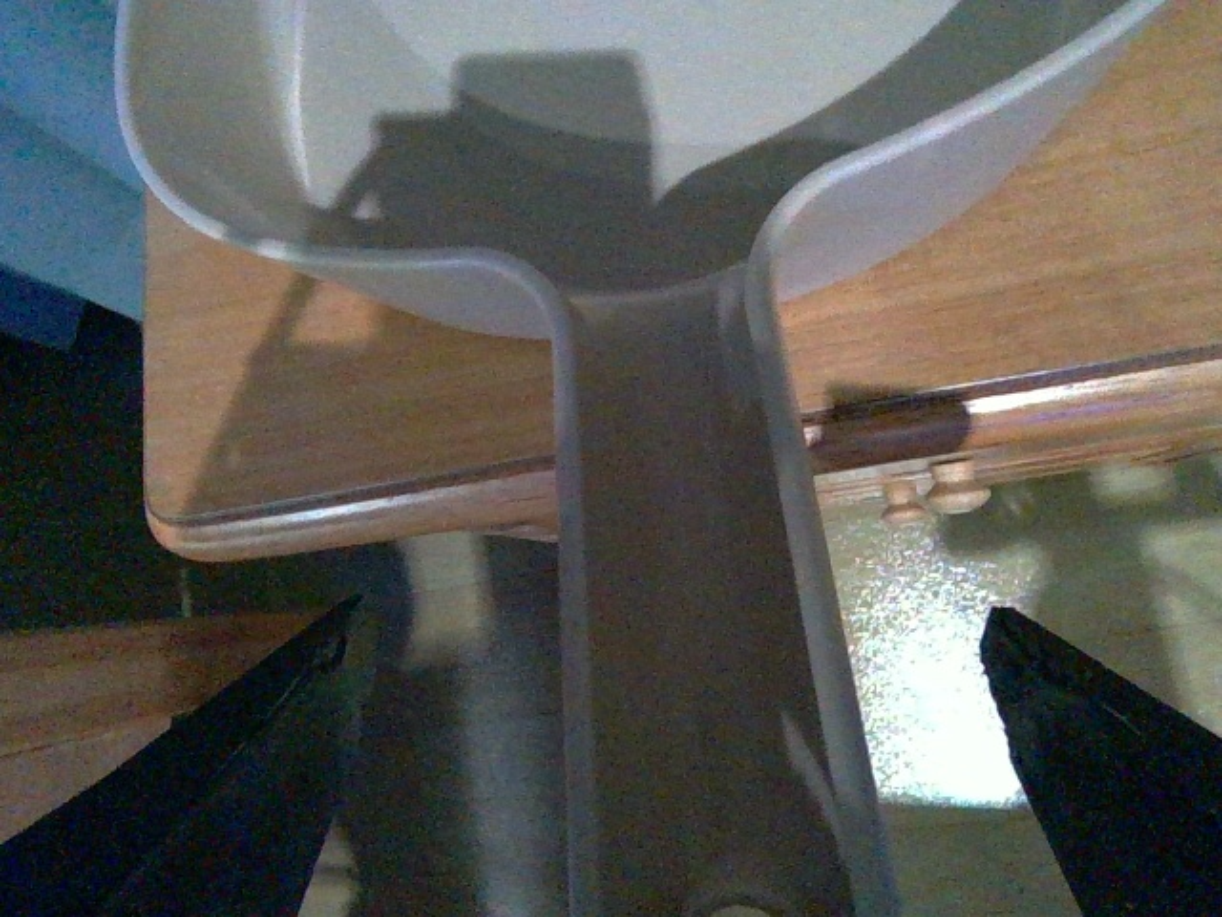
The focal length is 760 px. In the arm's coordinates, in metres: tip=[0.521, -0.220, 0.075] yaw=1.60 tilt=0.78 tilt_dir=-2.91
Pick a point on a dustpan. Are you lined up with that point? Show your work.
Dustpan: pixel (726, 115)
Spot straight below the gripper: (703, 639)
Offset right in the image: about 0.007 m
Offset up in the image: about 0.119 m
Image right, in the arm's axes = (cos(yaw), sin(yaw)) = (cos(1.60), sin(1.60)) = (-0.029, 1.000)
Image up, in the arm's axes = (-sin(yaw), cos(yaw)) = (-1.000, -0.029)
Move = offset right * image right + offset up * image up = 0.007 * (-0.029, 1.000) + 0.119 * (-1.000, -0.029) = (-0.119, 0.004) m
New position = tip + move = (0.521, -0.220) + (-0.119, 0.004) = (0.402, -0.216) m
Distance to move = sqrt((-0.119)^2 + 0.004^2) = 0.119 m
Lined up (within 0.02 m)? 0.119 >= 0.02, so no
